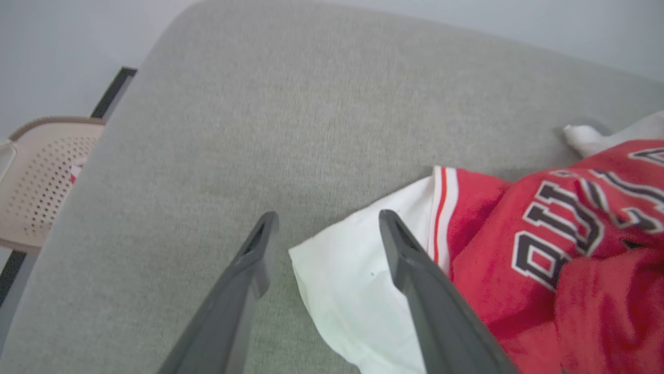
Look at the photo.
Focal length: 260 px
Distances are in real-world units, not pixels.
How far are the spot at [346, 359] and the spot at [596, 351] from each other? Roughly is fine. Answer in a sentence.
Between the spot at [346, 359] and the spot at [596, 351], the distance is 14 cm.
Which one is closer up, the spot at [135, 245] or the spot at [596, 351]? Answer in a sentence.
In this photo, of the spot at [135, 245] and the spot at [596, 351], the one closer to the camera is the spot at [596, 351].
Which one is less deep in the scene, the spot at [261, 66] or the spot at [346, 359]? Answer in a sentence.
Of the spot at [261, 66] and the spot at [346, 359], the one in front from the camera's view is the spot at [346, 359].
